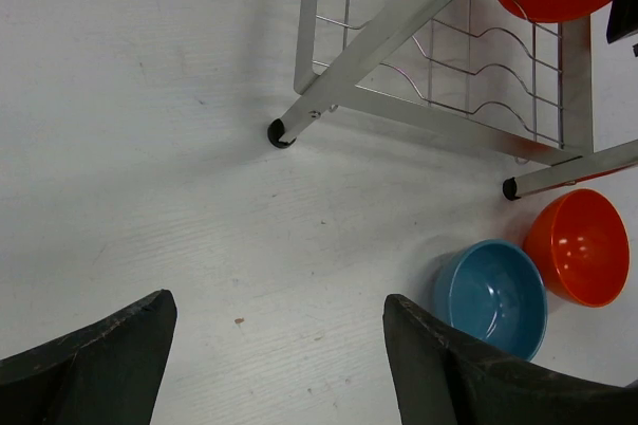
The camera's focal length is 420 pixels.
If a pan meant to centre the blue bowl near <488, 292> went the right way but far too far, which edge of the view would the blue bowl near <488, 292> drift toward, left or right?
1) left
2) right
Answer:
1
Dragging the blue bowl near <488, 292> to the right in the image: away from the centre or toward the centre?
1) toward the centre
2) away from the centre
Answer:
2
